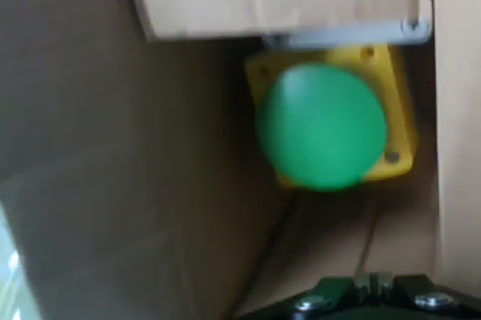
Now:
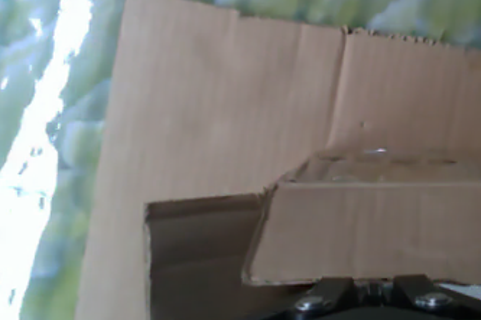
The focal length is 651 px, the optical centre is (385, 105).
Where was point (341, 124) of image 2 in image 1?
out of view
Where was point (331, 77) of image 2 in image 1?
out of view
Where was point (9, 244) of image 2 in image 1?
out of view
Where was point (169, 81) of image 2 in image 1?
out of view
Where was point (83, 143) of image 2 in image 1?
out of view
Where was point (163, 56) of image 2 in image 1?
out of view
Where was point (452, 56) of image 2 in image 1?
out of view
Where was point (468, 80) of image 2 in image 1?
out of view
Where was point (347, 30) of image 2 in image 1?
out of view
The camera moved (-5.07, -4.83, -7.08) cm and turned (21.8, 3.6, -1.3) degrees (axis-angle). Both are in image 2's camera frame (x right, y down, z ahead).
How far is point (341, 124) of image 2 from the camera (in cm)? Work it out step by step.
Same point in image 1: out of view, so can't triangulate
Estimated depth ~ 41.5 cm
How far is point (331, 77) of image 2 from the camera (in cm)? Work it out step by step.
Same point in image 1: out of view, so can't triangulate
Estimated depth ~ 41.5 cm
